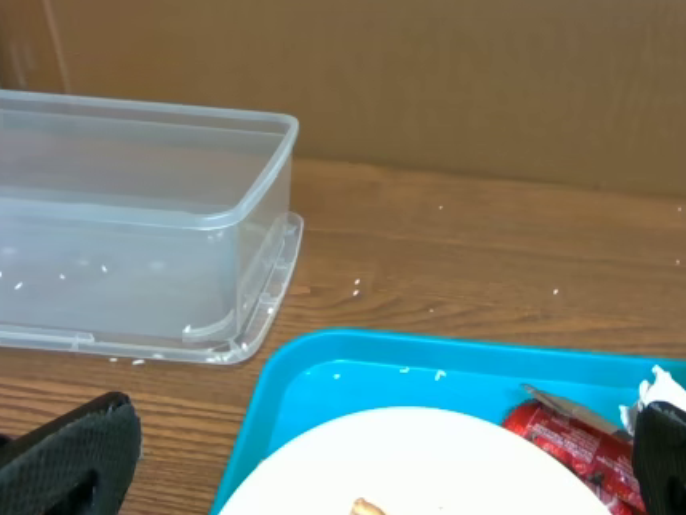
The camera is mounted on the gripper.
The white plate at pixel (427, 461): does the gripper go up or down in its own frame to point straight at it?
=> down
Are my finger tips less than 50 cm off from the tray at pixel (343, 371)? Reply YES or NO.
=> YES.
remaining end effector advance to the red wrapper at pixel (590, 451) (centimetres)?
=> 12.5
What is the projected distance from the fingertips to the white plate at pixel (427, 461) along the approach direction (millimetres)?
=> 114
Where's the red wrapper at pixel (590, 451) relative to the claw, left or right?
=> right
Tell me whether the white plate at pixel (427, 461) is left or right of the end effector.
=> right
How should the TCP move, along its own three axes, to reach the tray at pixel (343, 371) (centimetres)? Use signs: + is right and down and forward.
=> (-2.8, 14.8, 18.7)
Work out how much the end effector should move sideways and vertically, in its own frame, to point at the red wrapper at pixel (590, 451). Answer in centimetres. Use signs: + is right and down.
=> (10.7, 14.9)
